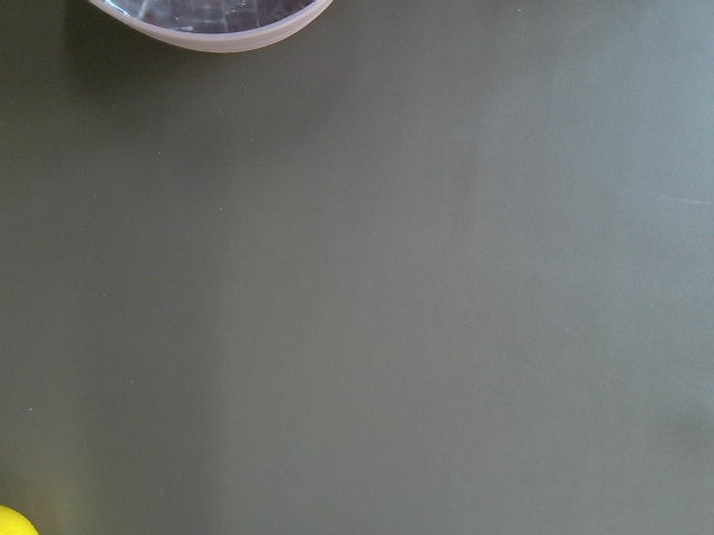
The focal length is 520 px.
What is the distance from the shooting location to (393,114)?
37.9cm

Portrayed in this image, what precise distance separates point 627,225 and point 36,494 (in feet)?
1.58

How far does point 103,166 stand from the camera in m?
0.36

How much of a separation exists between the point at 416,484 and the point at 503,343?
126mm

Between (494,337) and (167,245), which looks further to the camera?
(494,337)

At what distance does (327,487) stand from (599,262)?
270 millimetres

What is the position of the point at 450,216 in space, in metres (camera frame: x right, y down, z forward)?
(0.069, -0.037, 0.387)

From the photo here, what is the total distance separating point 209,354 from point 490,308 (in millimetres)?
212

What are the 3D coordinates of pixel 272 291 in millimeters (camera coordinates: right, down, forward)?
(-62, 19, 375)

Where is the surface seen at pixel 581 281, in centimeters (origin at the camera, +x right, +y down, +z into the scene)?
(17.3, 1.2, 40.0)

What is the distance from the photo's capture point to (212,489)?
1.234ft

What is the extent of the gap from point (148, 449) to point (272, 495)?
9.5 cm

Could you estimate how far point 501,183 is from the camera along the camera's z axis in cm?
39.0

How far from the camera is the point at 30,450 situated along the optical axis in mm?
361

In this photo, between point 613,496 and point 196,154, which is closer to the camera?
point 196,154

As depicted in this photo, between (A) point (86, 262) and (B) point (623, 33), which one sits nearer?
(A) point (86, 262)

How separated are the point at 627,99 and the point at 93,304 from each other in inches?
16.76

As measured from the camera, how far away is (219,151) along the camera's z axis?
1.204 feet

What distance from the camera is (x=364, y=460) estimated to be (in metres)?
0.39

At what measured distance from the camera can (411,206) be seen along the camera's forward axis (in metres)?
0.38

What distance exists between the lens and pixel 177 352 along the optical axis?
0.37 meters
